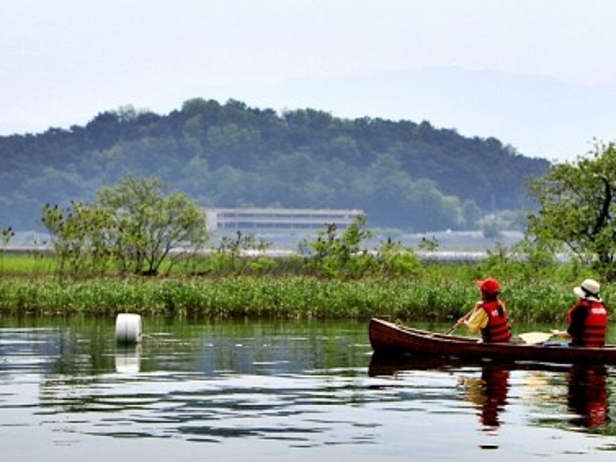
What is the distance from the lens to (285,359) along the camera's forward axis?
31.5 m

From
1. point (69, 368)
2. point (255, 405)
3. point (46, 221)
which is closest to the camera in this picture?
point (255, 405)

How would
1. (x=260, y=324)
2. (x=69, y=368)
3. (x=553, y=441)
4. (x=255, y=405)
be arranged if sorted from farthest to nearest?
(x=260, y=324) > (x=69, y=368) > (x=255, y=405) > (x=553, y=441)

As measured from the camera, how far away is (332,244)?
5456 cm

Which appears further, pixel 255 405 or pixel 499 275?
pixel 499 275

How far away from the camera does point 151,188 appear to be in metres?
63.1

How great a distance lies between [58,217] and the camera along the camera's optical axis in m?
52.6

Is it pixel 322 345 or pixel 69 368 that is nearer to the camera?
pixel 69 368

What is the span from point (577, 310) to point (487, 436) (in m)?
9.70

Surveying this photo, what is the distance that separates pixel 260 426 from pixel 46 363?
9.92 m

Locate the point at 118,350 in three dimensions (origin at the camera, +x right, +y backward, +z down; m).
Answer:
(-4.06, -33.00, 2.55)

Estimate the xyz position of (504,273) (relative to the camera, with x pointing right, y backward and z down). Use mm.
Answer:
(6914, -54125, 1498)

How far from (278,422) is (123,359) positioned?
9850mm

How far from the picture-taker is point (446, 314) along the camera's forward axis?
1738 inches

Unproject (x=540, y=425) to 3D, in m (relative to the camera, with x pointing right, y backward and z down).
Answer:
(3.25, -21.57, 2.72)

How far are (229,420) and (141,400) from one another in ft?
8.89

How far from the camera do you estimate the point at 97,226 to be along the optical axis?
54.2 metres

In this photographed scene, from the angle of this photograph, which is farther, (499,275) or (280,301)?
(499,275)

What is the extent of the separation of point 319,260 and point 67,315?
42.8 ft

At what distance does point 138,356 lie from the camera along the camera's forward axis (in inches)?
1249

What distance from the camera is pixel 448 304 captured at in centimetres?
4423

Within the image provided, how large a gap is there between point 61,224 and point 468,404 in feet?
100

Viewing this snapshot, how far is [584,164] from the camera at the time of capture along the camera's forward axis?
57511 millimetres
